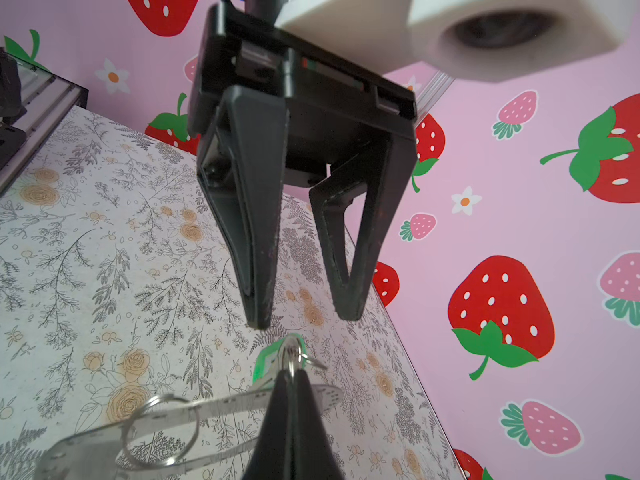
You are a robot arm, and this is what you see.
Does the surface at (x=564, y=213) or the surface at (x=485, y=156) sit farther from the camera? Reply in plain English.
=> The surface at (x=485, y=156) is the farther one.
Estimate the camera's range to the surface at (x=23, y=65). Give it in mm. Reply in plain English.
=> Approximately 445 mm.
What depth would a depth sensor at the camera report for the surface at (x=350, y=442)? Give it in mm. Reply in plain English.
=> That's 393 mm.
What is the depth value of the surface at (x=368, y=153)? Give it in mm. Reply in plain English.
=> I'd say 128 mm.
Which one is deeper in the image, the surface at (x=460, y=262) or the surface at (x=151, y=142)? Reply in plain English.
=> It would be the surface at (x=460, y=262).
